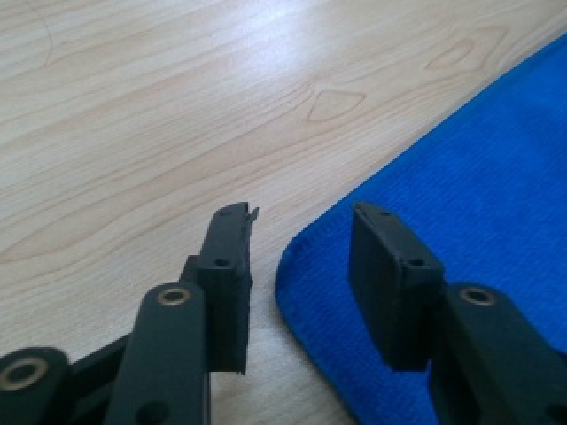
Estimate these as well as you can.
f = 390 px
**Question:** Is it more than 4 cm from the camera to the point at (442,321)?
**Answer:** yes

**Question:** Checking: how far is the point at (461,78) from my camera right now in cm?
**Answer:** The range from the camera to the point at (461,78) is 18.5 cm.

**Question:** What distance separates the point at (543,241) from the camera in cm?
**Answer:** The point at (543,241) is at a depth of 14.3 cm.

**Question:** From the camera, how far is the point at (87,280) in cm?
**Answer:** The estimated depth of the point at (87,280) from the camera is 12.0 cm.

**Question:** What depth would a depth sensor at the camera report for the point at (562,408) in cm?
**Answer:** The distance from the camera to the point at (562,408) is 4.8 cm.

**Question:** Depth to the point at (333,119), please. Use cm.
**Answer:** The depth of the point at (333,119) is 16.4 cm.

**Question:** Would you say the point at (197,68) lies more than 8 cm from where the camera is?
**Answer:** yes

